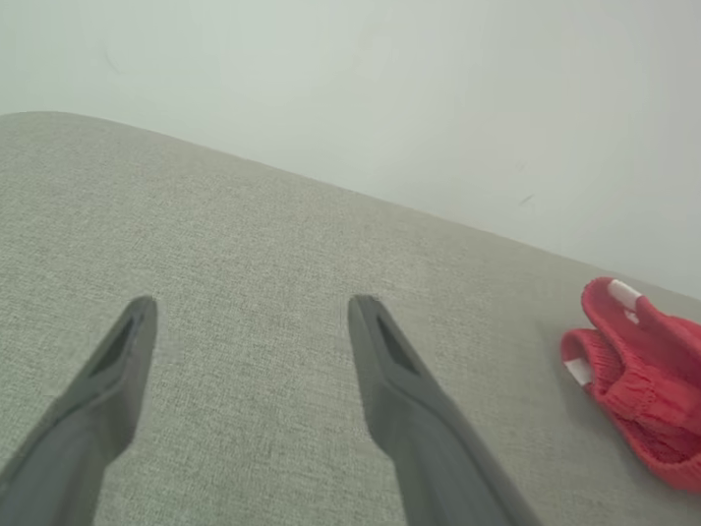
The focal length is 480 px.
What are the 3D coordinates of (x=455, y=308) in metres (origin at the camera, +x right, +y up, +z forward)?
(0.068, -0.030, 0.331)

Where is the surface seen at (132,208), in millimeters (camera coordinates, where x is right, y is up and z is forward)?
(-148, 39, 306)

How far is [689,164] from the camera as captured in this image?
0.67m

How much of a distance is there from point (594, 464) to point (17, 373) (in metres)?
0.28

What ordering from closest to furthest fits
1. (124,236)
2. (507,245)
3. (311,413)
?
(311,413)
(124,236)
(507,245)

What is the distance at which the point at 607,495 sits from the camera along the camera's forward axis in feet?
0.81

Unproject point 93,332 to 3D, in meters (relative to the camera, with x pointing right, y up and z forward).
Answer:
(-0.124, -0.034, 0.211)

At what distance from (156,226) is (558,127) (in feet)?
1.73

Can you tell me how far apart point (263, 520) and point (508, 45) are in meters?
0.59

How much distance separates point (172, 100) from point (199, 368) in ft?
1.64

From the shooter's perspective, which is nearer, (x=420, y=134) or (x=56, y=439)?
(x=56, y=439)

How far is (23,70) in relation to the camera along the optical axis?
1.899 ft

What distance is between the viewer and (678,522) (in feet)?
0.81

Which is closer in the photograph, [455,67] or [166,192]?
[166,192]

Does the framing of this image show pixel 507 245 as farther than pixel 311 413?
Yes

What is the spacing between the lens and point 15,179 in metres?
0.30

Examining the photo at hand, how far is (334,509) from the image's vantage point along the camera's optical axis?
18.8 centimetres

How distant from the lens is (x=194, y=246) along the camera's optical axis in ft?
0.96

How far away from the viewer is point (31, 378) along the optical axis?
18.1cm

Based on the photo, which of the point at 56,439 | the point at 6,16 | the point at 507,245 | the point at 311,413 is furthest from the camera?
the point at 6,16

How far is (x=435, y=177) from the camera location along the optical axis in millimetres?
669

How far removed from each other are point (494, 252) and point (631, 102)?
325mm

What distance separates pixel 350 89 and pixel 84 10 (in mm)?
349
